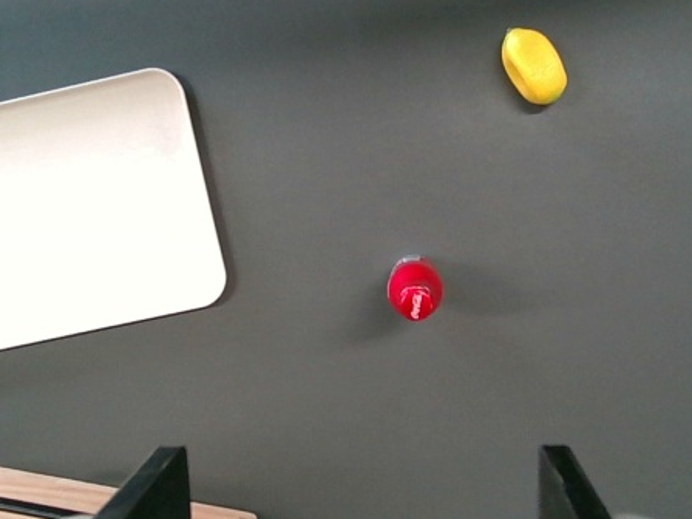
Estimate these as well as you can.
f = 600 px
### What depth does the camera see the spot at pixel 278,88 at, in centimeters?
65.7 cm

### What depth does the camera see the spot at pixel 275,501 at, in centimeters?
69.5 cm

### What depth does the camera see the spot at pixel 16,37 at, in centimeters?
67.8 cm

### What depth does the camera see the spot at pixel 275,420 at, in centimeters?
68.7 cm

